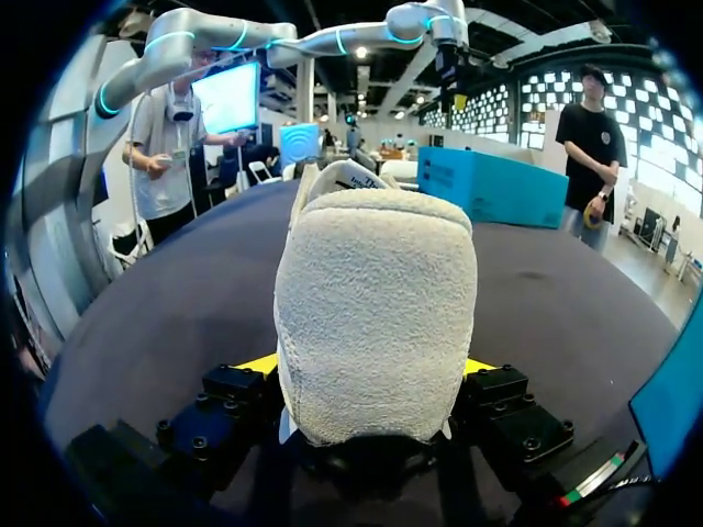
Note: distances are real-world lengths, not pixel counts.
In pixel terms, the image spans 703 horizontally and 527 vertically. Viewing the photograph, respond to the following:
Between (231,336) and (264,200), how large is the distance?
52.2 centimetres

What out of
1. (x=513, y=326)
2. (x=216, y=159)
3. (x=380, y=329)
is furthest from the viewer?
(x=216, y=159)

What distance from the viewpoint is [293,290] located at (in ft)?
0.20

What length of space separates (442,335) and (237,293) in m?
0.21

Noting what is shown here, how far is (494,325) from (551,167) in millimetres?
6018

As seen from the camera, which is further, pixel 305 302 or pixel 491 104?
pixel 491 104

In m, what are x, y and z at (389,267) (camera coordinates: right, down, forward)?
(0.006, -0.001, 0.060)

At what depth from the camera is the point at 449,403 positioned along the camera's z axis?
0.06 meters

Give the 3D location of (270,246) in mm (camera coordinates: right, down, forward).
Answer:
(-137, -33, 310)

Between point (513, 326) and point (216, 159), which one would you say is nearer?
point (513, 326)

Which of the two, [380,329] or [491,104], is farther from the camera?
[491,104]

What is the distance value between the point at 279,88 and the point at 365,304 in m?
6.33

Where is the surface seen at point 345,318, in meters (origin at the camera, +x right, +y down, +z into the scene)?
(-0.006, 0.013, 0.060)

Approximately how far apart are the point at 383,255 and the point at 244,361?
140 millimetres

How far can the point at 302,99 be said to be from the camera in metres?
4.25

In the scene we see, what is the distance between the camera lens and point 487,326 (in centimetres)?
17.3

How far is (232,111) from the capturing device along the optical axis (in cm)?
137.5

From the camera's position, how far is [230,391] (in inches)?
2.48

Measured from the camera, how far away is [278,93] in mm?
4125

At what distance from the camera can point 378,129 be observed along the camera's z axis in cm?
522.9

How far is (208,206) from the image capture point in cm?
255.3

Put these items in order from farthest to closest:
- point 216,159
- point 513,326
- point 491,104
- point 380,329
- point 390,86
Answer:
1. point 390,86
2. point 491,104
3. point 216,159
4. point 513,326
5. point 380,329

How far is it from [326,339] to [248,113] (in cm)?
212.7
